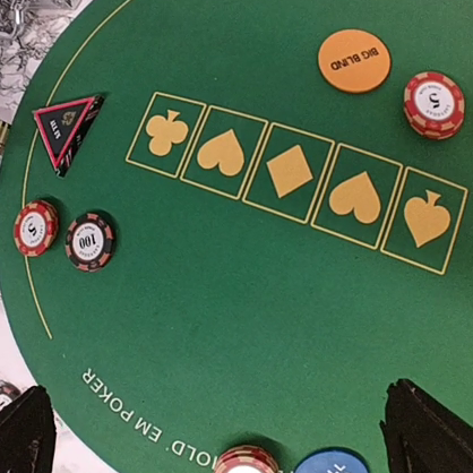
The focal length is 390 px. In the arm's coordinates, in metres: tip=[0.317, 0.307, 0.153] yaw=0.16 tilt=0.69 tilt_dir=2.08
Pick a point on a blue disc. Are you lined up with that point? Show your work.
Blue disc: at (330, 470)
Where the gripper would land if lowered vertically: (281, 342)
Error right in the picture ≈ 0.032 m
Error up in the picture ≈ -0.084 m
Picture right, in the arm's axes = (cos(yaw), sin(yaw)) = (cos(0.16), sin(0.16)) = (0.987, 0.159)
Picture up, in the arm's axes = (-sin(yaw), cos(yaw)) = (-0.159, 0.987)
Move = error right · picture right + error up · picture up = 0.032 · (0.987, 0.159) + (-0.084) · (-0.159, 0.987) = (0.045, -0.078) m
New position = tip + move = (0.317, 0.307) + (0.045, -0.078) = (0.362, 0.229) m
Distance to move = √(0.045² + (-0.078)²) = 0.090 m
Lined up (within 0.02 m)? 0.090 ≥ 0.02, so no
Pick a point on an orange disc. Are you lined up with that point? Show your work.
Orange disc: at (355, 62)
Where the gripper would land if lowered vertically: (281, 342)
Error right in the picture ≈ 0.060 m
Error up in the picture ≈ 0.176 m
Picture right, in the arm's axes = (cos(yaw), sin(yaw)) = (cos(0.16), sin(0.16)) = (0.987, 0.159)
Picture up, in the arm's axes = (-sin(yaw), cos(yaw)) = (-0.159, 0.987)
Move = error right · picture right + error up · picture up = 0.060 · (0.987, 0.159) + 0.176 · (-0.159, 0.987) = (0.031, 0.183) m
New position = tip + move = (0.317, 0.307) + (0.031, 0.183) = (0.348, 0.490) m
Distance to move = √(0.031² + 0.183²) = 0.186 m
Lined up (within 0.02 m)? 0.186 ≥ 0.02, so no
